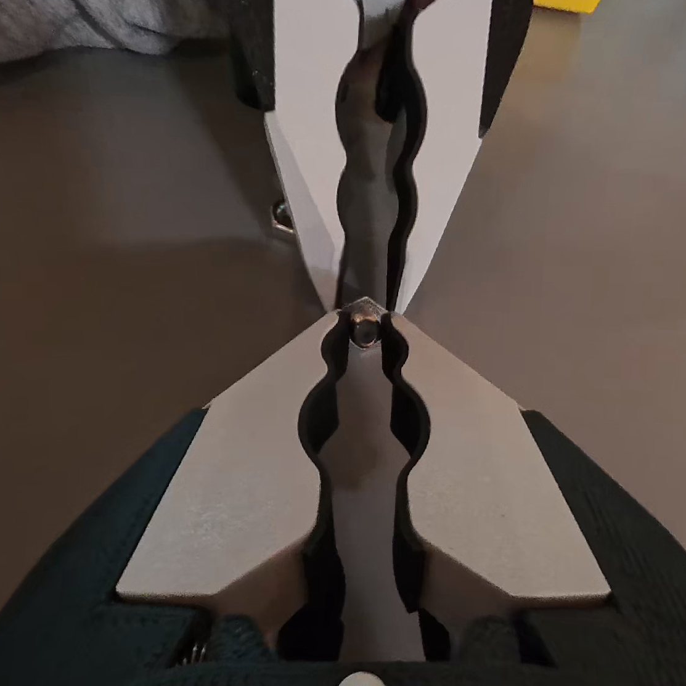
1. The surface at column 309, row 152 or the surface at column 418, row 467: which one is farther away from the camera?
surface at column 309, row 152
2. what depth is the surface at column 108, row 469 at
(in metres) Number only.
0.153
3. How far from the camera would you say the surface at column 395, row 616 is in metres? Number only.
0.143
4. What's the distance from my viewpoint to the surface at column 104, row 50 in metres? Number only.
0.244
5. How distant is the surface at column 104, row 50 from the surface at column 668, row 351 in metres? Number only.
0.287
